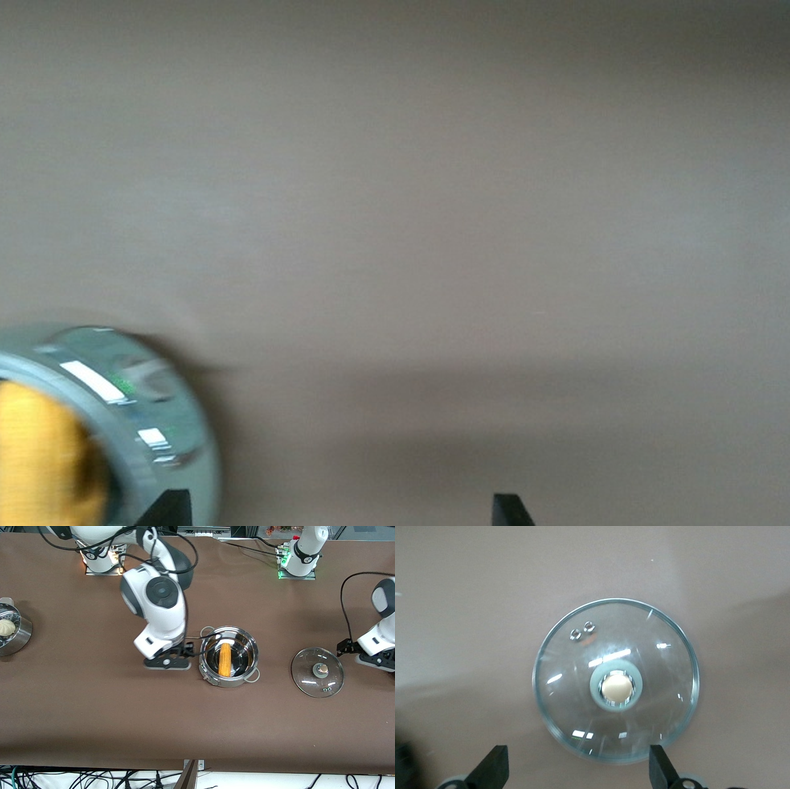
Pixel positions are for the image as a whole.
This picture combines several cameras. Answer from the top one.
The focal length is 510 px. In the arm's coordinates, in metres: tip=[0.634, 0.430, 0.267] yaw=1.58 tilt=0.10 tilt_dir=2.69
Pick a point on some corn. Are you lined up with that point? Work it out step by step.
Corn: at (31, 482)
Going straight down, the gripper lands at: (350, 382)
Offset right in the picture ≈ -0.215 m
Offset up in the picture ≈ -0.052 m
Picture right, in the arm's axes = (cos(yaw), sin(yaw)) = (cos(1.58), sin(1.58)) = (-0.009, 1.000)
Picture up, in the arm's axes = (-sin(yaw), cos(yaw)) = (-1.000, -0.009)
Move = offset right × picture right + offset up × picture up = -0.215 × (-0.009, 1.000) + (-0.052) × (-1.000, -0.009) = (0.054, -0.215) m
Target = tip + move = (0.634, 0.430) + (0.054, -0.215) = (0.688, 0.215) m
Length of the move = √(0.054² + (-0.215)²) = 0.222 m
Lined up (within 0.02 m)? 0.222 ≥ 0.02, so no
